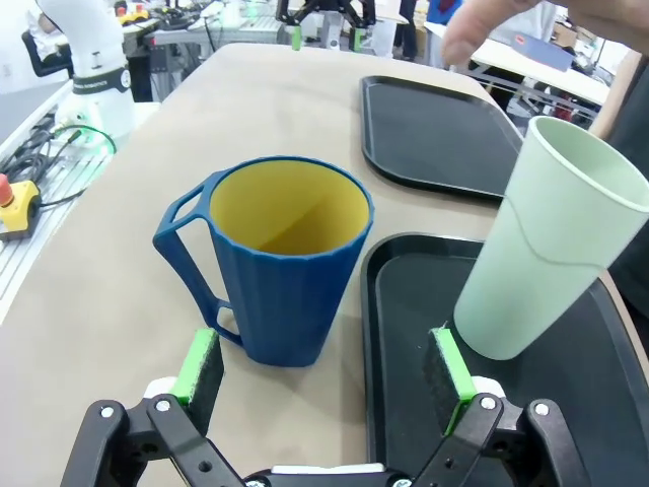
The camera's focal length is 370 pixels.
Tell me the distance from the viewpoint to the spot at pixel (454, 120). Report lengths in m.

About 0.55 meters.

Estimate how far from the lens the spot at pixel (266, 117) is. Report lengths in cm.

I'd say 48 centimeters.

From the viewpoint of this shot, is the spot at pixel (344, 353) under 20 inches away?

yes

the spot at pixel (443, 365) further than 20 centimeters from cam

no

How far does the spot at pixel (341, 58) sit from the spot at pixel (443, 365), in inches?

Straight line: 30 inches.

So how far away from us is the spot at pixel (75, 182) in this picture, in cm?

About 55 centimeters from the camera.

